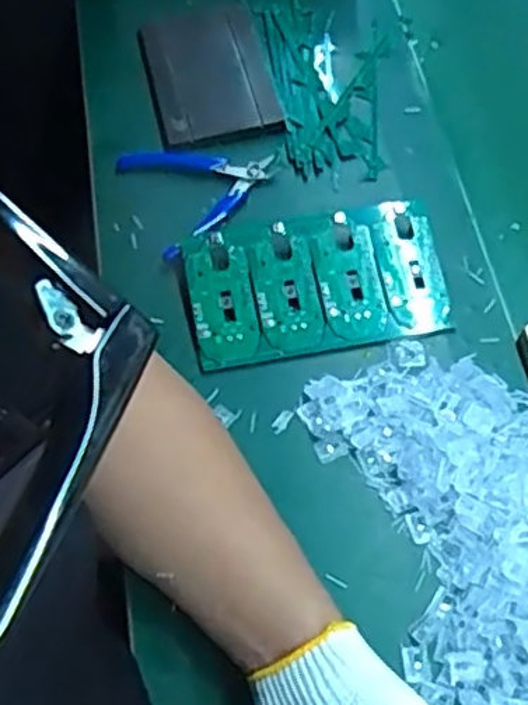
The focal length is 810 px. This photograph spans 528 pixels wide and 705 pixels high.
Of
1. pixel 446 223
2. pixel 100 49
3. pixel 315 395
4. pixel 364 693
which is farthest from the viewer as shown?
pixel 100 49

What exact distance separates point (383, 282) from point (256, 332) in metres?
0.099

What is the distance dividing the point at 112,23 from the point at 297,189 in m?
0.226

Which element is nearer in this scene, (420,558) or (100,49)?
(420,558)

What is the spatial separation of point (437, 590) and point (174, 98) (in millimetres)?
427

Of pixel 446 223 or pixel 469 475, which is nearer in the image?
pixel 469 475

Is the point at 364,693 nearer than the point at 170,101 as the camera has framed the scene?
Yes

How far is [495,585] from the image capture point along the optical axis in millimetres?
491

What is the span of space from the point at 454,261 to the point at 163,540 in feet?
0.990

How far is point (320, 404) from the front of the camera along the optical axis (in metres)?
0.551

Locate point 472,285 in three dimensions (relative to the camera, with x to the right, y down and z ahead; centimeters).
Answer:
(15.5, -5.0, 59.8)

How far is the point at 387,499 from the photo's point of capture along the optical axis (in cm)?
52.7

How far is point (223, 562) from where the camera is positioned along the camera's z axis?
45.0 cm

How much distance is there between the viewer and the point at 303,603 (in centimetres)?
43.7

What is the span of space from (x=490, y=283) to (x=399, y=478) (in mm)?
175

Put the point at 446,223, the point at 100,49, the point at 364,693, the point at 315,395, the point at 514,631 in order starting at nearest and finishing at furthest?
the point at 364,693 < the point at 514,631 < the point at 315,395 < the point at 446,223 < the point at 100,49

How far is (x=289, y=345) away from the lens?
572 millimetres

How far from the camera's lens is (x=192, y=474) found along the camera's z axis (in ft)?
1.553

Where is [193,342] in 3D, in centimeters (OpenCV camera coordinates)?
(-5.0, -0.7, 57.3)

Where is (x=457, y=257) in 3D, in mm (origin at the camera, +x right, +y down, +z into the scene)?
(146, -72, 606)

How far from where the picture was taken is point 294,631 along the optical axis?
427mm

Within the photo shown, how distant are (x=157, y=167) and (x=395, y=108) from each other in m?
0.204

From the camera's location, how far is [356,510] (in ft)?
1.731
